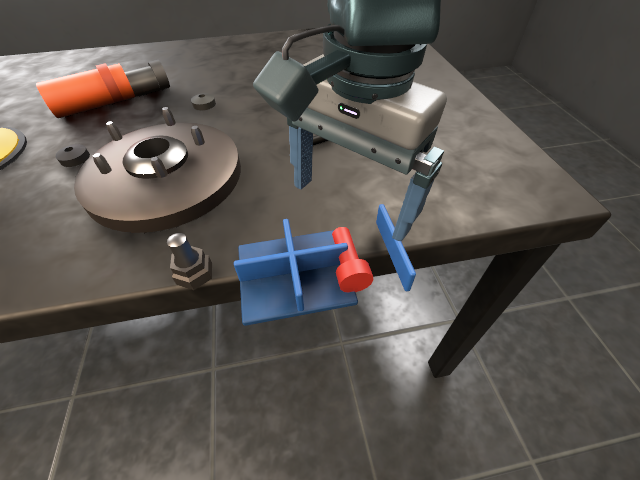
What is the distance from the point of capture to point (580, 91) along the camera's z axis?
2.10 meters

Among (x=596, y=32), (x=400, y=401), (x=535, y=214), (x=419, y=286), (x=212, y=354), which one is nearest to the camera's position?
(x=535, y=214)

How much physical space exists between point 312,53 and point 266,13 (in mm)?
1480

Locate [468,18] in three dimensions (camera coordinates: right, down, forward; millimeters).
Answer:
(1030, -1536, 2298)

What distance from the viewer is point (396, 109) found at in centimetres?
22.3

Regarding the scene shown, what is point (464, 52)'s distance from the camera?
8.116ft

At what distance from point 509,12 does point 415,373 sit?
8.458 ft

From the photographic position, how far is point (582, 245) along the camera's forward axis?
1.45 metres

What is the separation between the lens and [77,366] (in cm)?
114.6

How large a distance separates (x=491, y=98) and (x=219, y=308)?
7.372 ft

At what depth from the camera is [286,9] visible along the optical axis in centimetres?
205.0

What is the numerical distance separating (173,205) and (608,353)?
144.6 centimetres

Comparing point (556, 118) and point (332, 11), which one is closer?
point (332, 11)

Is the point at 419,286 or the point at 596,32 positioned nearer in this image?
the point at 419,286

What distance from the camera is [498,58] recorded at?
2.56 m

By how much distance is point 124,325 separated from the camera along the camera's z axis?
1242mm

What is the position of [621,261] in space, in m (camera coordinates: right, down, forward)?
(1.265, 0.090, 1.390)

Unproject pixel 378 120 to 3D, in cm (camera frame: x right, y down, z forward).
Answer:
(4.1, -8.4, 23.4)

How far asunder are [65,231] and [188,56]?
2.099 ft

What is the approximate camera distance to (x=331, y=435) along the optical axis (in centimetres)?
99.8

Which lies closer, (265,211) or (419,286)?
(265,211)

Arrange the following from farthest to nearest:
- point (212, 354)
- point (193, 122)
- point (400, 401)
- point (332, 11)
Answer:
point (212, 354) → point (400, 401) → point (193, 122) → point (332, 11)

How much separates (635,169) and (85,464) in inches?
106.62
